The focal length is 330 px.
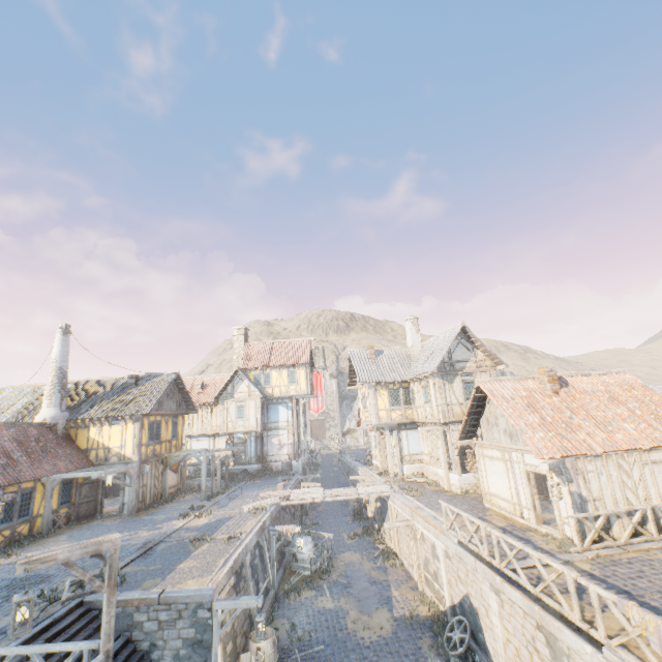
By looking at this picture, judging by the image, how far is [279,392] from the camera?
3203cm

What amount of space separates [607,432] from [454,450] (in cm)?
841

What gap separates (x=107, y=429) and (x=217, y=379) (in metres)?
14.4

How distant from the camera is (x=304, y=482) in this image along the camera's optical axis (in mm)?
25250

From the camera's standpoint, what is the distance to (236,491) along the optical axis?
79.2 ft

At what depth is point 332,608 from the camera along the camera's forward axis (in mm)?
14555

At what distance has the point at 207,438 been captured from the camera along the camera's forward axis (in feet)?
108

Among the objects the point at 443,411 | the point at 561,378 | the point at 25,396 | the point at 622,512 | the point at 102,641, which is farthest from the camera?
the point at 25,396

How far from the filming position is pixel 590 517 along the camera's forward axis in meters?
11.3

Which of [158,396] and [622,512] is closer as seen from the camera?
[622,512]

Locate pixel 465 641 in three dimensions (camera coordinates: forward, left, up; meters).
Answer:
(11.15, -4.55, -10.47)

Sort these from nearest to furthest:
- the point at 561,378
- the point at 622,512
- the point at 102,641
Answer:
the point at 102,641 < the point at 622,512 < the point at 561,378

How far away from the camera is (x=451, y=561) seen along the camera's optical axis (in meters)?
12.8

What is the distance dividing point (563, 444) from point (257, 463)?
82.6 feet

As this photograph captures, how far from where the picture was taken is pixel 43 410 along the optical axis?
20.5 m

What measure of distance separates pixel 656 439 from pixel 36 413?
1303 inches

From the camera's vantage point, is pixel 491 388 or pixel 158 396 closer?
pixel 491 388

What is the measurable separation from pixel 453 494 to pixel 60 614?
17.5 m

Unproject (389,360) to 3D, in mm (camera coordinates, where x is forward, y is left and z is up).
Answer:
(26406, -4662, -2352)

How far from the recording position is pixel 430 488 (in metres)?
20.7

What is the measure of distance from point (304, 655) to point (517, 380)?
13.8m

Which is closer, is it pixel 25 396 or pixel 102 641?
pixel 102 641

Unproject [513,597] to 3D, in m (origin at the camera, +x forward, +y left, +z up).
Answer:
(9.05, -4.99, -7.28)
